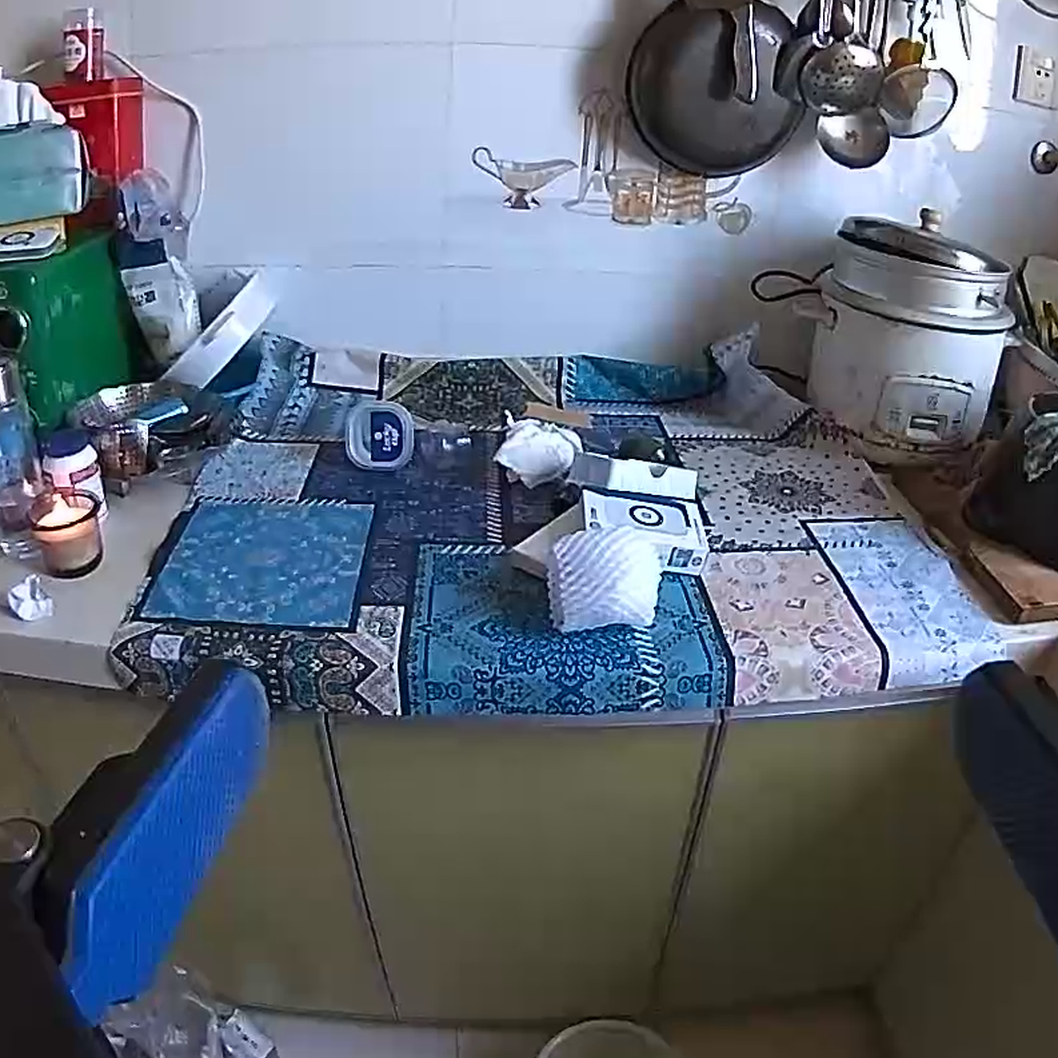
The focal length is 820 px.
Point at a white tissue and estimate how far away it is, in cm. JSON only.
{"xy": [605, 573], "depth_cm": 62.0}
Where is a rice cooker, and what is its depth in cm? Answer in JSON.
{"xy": [915, 319], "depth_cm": 86.8}
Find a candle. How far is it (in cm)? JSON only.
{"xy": [63, 518], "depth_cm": 60.6}
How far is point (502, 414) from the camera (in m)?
1.022
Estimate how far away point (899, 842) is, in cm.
78.8
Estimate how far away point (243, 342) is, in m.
0.870
